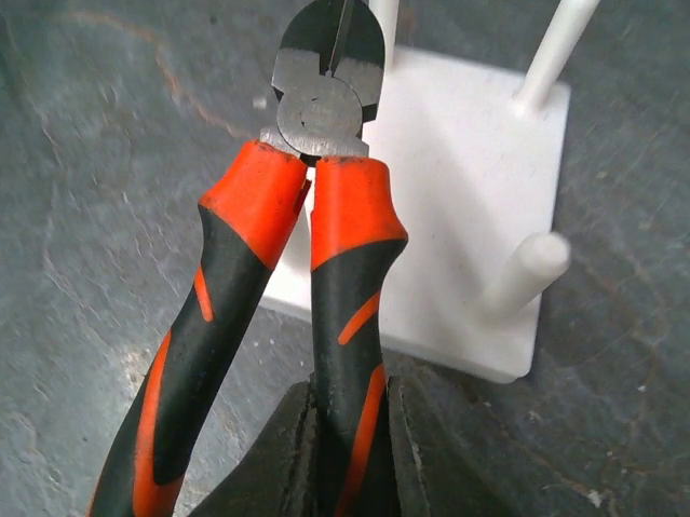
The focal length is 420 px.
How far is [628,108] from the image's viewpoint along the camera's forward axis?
0.779 ft

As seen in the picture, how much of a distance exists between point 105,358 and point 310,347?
0.087 metres

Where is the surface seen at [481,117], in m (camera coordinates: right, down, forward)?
(0.068, -0.070, 0.214)

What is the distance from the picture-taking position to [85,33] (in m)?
0.267

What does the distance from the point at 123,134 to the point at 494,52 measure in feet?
0.718

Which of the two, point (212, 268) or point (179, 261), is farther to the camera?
point (179, 261)

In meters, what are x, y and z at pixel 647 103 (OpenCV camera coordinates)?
(0.168, -0.087, 0.239)

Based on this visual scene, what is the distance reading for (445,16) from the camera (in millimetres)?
271

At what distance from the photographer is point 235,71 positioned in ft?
0.825

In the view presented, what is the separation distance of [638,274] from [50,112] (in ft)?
1.038

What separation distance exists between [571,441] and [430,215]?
10.5 centimetres

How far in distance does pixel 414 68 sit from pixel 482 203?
0.289ft

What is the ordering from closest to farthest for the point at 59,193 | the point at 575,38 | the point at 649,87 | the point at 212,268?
the point at 212,268, the point at 575,38, the point at 59,193, the point at 649,87

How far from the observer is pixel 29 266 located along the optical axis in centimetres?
19.7

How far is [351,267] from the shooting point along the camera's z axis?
3.14 inches

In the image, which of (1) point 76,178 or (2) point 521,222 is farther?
(1) point 76,178

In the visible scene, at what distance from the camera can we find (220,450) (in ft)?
0.535

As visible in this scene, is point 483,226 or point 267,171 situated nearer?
point 267,171

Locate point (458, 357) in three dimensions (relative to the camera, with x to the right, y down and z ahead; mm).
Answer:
(43, 38, 165)

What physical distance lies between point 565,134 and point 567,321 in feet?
0.346

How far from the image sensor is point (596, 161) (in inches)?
8.73

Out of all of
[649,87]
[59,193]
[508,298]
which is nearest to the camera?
[508,298]

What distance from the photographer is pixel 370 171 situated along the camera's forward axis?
0.284ft
